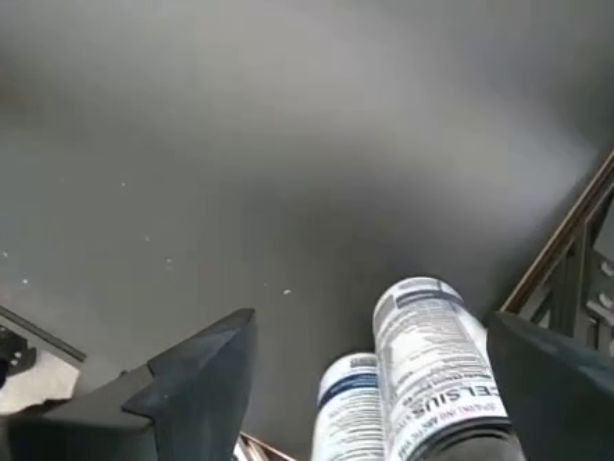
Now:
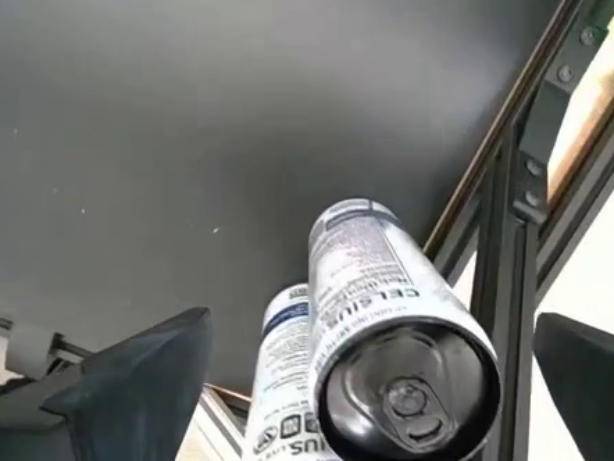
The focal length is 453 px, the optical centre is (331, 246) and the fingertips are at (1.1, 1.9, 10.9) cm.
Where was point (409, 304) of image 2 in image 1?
[496, 404]
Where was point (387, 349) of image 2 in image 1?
[473, 445]
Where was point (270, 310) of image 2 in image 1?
[329, 375]
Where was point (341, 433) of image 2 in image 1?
out of view
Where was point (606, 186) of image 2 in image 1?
out of view
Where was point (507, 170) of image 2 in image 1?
[580, 268]
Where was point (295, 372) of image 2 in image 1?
[360, 447]
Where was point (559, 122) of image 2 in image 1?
out of view
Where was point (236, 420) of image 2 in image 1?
out of view
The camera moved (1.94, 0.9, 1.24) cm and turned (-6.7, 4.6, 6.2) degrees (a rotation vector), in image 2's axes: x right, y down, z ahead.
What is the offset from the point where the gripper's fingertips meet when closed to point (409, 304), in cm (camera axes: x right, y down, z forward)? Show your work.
In image 1: (496, 404)
Lens distortion: small
Without the rotation = (496, 404) rotated by (6.7, -4.6, -6.2) degrees = (464, 328)
Disparity in x = 464 - 409 = 55 px
Pixels from centre = 464 - 331 = 133 px
Depth = (focal length · move right - pixels from centre · move ahead) / disparity = (453 · 1.94 - 133 · 1.24) / 55 = (878.82 - 164.92) / 55 = 713.9 / 55 = 13.0 cm
Right of the camera = (x - centre x) · depth / focal length = (409 - 331) · 13.0 / 453 = 2.2 cm
Down from the camera = (y - centre y) · depth / focal length = (304 - 246) · 13.0 / 453 = 1.7 cm
From the fingertips = (right, down, depth) - fingertips = (2.2, 1.7, 13.0) - (1.1, 1.9, 10.9) = (1.1, -0.2, 2.1) cm
Between the fingers? no
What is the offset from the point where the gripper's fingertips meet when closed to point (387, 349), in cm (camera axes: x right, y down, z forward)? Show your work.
In image 1: (473, 445)
Lens distortion: small
Without the rotation = (473, 445) rotated by (6.7, -4.6, -6.2) degrees = (446, 368)
Disparity in x = 446 - 387 = 59 px
Pixels from centre = 446 - 331 = 115 px
Depth = (focal length · move right - pixels from centre · move ahead) / disparity = (453 · 1.94 - 115 · 1.24) / 59 = (878.82 - 142.6) / 59 = 736.22 / 59 = 12.5 cm
Right of the camera = (x - centre x) · depth / focal length = (387 - 331) · 12.5 / 453 = 1.5 cm
Down from the camera = (y - centre y) · depth / focal length = (349 - 246) · 12.5 / 453 = 2.8 cm
From the fingertips = (right, down, depth) - fingertips = (1.5, 2.8, 12.5) - (1.1, 1.9, 10.9) = (0.4, 0.9, 1.6) cm
Between the fingers? maybe
